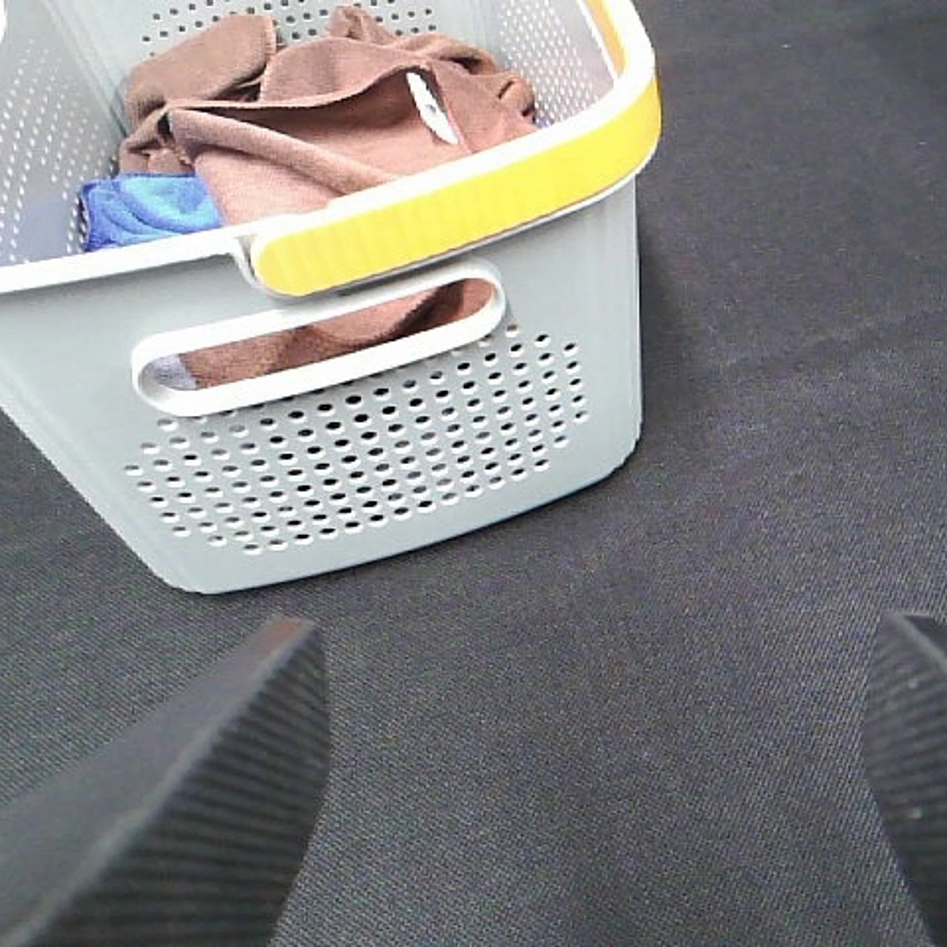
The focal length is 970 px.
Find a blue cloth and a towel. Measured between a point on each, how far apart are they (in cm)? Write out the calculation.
Blue cloth: pixel (141, 210), depth ≈ 48.2 cm
Towel: pixel (332, 131), depth ≈ 51.5 cm
Difference across the image ≈ 9.8 cm
Depth difference = 51.5 - 48.2 = 3.3 cm
Straight-line distance = sqrt(difference across the image^2 + depth difference^2) = sqrt(9.8^2 + 3.3^2) = 10.3 cm
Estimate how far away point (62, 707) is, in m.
0.399
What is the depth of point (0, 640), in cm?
42.2
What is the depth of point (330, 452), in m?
0.366
